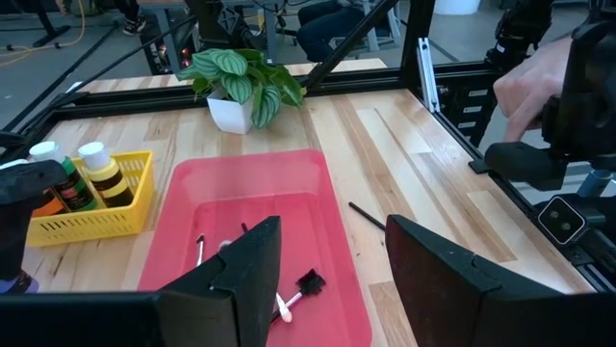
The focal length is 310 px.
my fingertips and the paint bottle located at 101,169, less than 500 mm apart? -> yes
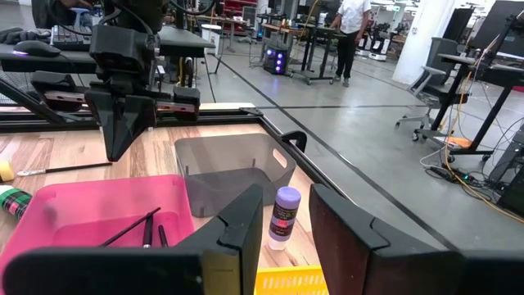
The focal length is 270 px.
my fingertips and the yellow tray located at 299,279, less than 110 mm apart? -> no
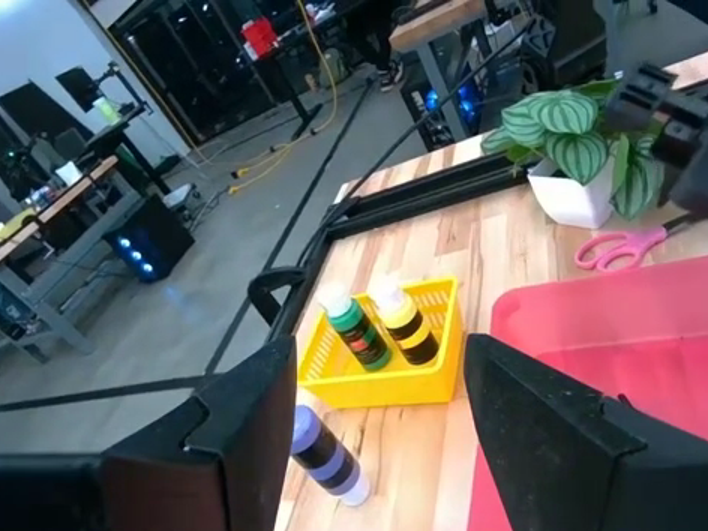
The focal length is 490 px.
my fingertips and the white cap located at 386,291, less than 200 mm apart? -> no
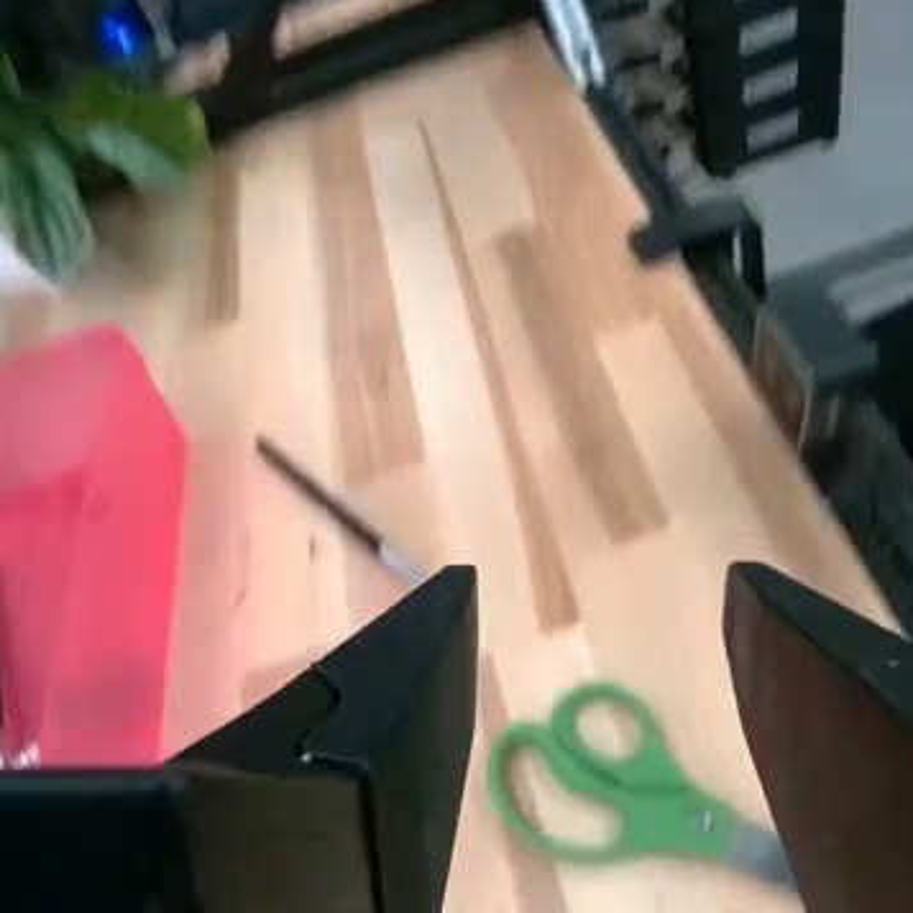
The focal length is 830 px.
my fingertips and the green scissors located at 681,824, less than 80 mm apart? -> no
